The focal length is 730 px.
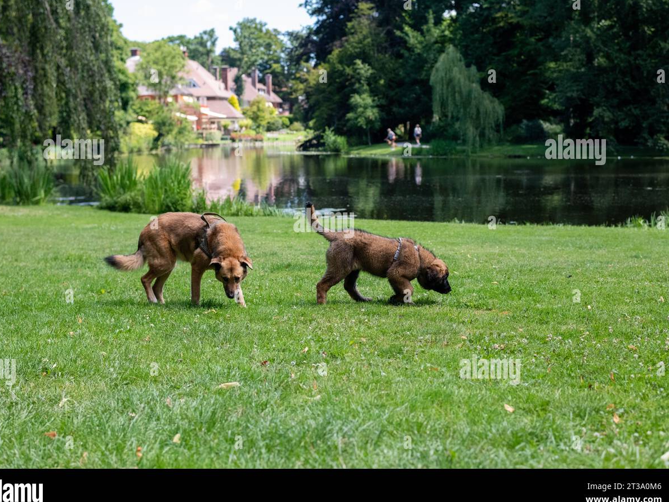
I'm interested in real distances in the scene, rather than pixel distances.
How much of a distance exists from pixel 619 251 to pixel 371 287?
7258 mm

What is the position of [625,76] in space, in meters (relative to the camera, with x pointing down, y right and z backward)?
(-13.33, 22.28, -56.34)

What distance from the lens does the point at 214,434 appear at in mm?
4753

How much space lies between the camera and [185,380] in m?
5.94

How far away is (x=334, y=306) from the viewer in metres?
9.18

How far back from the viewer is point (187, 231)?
369 inches

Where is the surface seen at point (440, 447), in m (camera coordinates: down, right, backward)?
(1.20, 0.64, -4.48)

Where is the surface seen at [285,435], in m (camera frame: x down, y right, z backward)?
(1.18, -0.31, -4.69)

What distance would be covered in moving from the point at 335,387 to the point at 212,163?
186ft

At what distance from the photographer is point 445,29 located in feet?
244

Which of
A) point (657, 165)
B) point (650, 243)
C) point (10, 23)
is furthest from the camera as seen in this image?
point (657, 165)

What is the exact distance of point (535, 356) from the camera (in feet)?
21.6

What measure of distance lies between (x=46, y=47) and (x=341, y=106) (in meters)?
57.7

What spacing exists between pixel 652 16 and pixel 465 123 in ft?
52.5

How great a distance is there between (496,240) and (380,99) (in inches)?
2360

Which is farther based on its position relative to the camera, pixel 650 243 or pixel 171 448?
pixel 650 243

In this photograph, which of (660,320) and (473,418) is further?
(660,320)

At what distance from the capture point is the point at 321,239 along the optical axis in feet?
61.4

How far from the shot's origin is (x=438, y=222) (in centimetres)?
2402

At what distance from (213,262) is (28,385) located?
3.00 m

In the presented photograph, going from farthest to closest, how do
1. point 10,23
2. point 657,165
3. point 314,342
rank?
point 657,165, point 10,23, point 314,342

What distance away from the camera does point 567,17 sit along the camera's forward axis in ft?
203

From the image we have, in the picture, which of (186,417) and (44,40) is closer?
(186,417)
